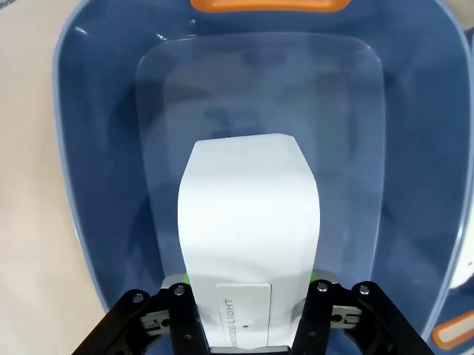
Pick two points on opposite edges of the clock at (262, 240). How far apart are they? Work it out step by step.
True span ≈ 4.6 cm
Opposite edges: (181, 248), (318, 236)
Span in pixels = sqrt((318 - 181)^2 + (248 - 236)^2) = 138 px
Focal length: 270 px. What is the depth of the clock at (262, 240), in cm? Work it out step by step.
Depth = focal length * true span / span in pixels = 270 * 4.6 / 138 = 9.0 cm
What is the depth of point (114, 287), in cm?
12.7
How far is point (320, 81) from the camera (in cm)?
17.3
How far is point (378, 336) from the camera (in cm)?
7.7
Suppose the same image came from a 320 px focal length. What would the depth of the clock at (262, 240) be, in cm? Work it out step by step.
Depth = focal length * true span / span in pixels = 320 * 4.6 / 138 = 10.7 cm
